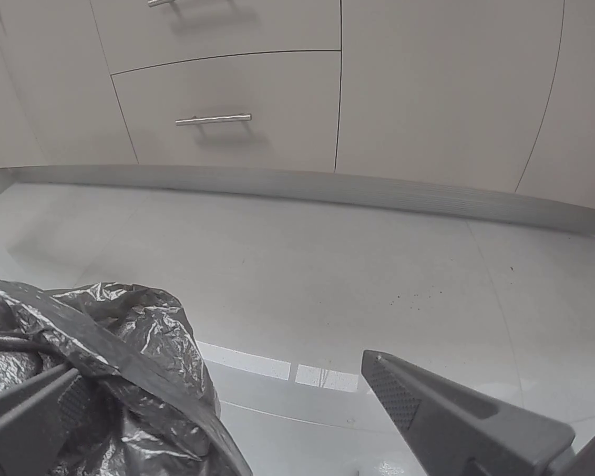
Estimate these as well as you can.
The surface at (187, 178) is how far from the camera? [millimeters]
Approximately 642 millimeters.
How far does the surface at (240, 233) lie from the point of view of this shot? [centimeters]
56 centimeters.
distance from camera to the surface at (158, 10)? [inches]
Around 13 inches.
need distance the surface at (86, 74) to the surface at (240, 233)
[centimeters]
About 49 centimeters, straight-line.
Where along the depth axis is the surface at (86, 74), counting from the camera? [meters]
It's 0.40 meters away.
